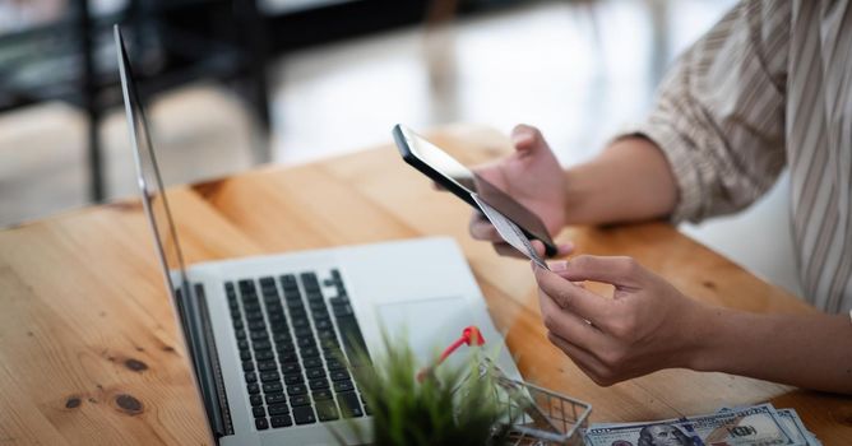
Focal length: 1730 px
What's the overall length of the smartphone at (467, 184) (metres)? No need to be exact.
0.15 metres
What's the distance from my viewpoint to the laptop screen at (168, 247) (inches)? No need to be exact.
52 inches
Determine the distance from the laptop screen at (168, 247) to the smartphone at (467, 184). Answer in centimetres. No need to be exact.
23 centimetres
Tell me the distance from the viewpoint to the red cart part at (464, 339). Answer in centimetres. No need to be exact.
128 centimetres
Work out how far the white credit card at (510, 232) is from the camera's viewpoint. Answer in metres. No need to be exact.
1.27 metres
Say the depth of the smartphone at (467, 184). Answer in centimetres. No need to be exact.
134 centimetres
